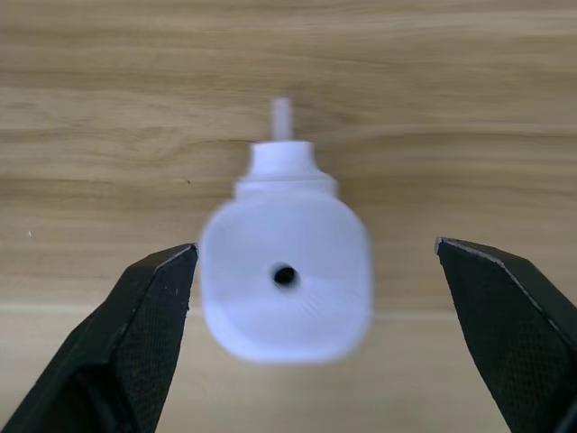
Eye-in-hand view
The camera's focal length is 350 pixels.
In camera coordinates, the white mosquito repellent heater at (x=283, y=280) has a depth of 11.2 cm.
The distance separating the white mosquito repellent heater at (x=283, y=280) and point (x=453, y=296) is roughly 4.9 cm.
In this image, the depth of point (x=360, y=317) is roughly 10.9 cm.
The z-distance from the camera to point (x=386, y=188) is 14.2 cm.
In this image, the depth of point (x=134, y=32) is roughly 14.4 cm.
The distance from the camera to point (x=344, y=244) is 10.9 cm.
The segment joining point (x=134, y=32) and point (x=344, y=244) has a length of 12.2 cm.
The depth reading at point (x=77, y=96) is 14.6 cm.
